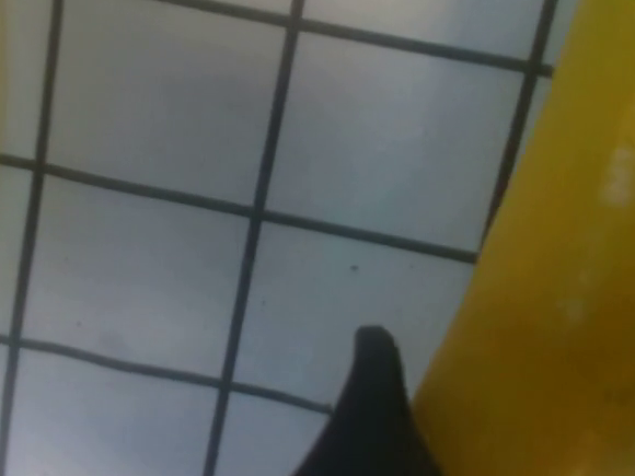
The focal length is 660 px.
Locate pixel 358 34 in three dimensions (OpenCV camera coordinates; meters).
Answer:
(0.009, -0.045, 0.148)

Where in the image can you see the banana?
[547, 306]

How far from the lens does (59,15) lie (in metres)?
0.152

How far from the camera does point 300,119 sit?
0.151 meters

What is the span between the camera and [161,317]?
0.159m

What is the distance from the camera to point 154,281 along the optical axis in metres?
0.158

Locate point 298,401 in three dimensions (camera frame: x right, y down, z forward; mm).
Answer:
(-5, 39, 159)

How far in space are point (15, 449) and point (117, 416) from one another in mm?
28

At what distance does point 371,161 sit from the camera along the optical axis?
151 millimetres

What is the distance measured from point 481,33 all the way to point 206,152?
0.216ft

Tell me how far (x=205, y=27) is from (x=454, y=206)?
0.069 metres

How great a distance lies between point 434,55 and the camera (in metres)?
0.147

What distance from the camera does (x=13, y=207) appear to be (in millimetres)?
159

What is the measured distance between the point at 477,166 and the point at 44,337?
0.111 m

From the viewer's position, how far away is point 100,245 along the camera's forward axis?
158mm
